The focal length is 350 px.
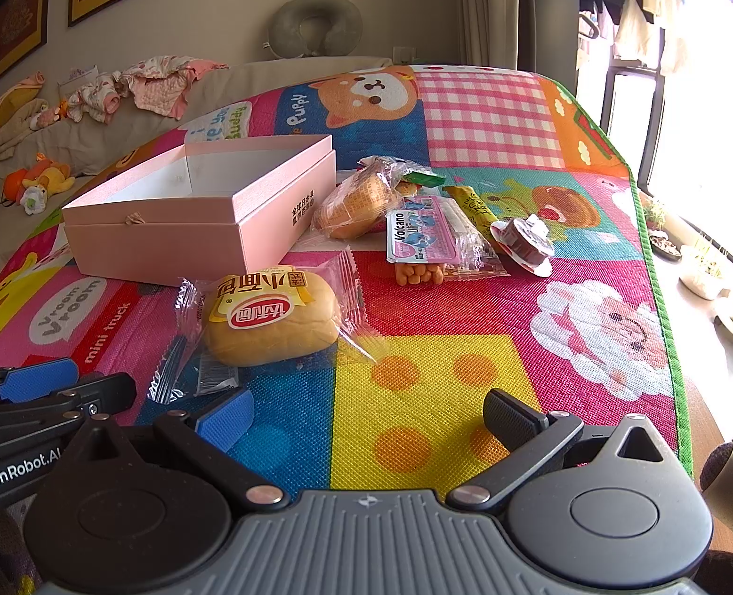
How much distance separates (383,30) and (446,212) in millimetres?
1140

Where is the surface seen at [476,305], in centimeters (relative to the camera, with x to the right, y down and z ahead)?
(6.9, 0.5, 21.5)

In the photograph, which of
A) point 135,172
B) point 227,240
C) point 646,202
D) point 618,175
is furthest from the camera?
point 646,202

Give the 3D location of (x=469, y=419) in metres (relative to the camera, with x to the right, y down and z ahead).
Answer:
(0.046, 0.055, 0.147)

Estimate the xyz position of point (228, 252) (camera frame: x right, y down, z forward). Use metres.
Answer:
(-0.083, -0.027, 0.201)

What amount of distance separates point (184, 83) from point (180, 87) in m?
0.018

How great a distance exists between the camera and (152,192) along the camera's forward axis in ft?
1.074

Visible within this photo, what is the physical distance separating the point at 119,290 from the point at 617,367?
35.5 centimetres

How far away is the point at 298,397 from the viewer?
158 mm

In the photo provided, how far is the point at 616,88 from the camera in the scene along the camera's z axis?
6.829ft

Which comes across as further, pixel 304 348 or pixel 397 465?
pixel 304 348

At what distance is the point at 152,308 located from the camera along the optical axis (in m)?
0.212

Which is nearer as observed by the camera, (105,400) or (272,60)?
(105,400)

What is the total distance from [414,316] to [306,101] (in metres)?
0.382

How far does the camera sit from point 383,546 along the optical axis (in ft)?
0.132

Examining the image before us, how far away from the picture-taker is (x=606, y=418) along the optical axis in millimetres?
139

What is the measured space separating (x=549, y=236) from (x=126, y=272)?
375mm

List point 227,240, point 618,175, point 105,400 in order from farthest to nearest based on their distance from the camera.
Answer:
point 618,175
point 227,240
point 105,400

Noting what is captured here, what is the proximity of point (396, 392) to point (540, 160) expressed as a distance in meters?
0.412

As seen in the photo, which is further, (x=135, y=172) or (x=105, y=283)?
(x=135, y=172)

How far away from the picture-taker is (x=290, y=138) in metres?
0.352

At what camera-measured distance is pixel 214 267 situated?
0.687 feet

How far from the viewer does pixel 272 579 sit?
0.109ft
